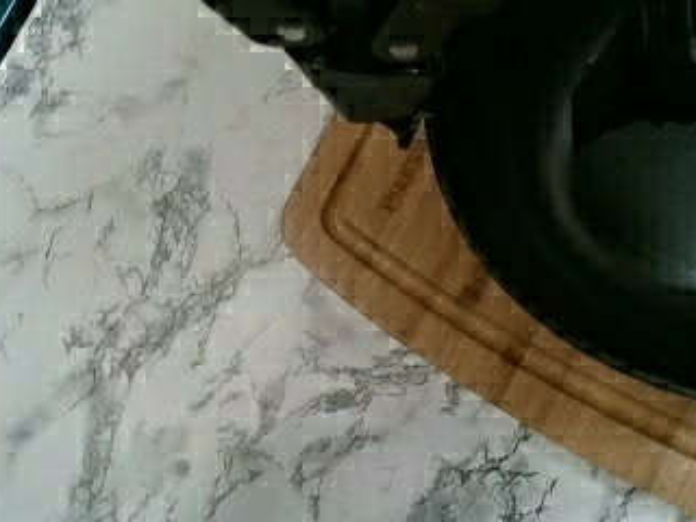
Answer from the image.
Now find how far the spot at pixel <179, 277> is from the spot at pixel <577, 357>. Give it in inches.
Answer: 6.7
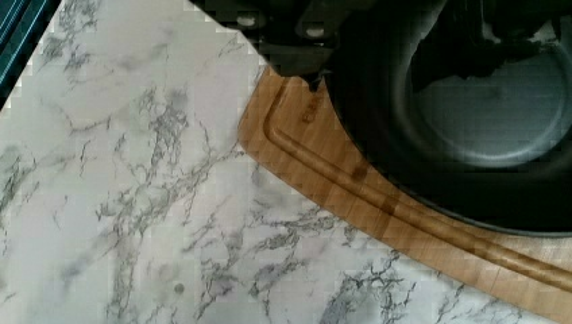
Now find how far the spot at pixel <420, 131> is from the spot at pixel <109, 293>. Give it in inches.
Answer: 8.8
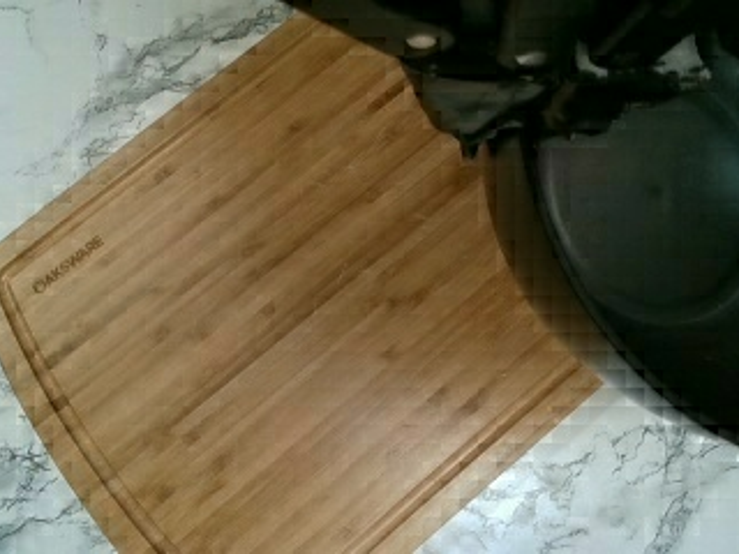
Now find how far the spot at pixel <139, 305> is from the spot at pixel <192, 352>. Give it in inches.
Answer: 1.7
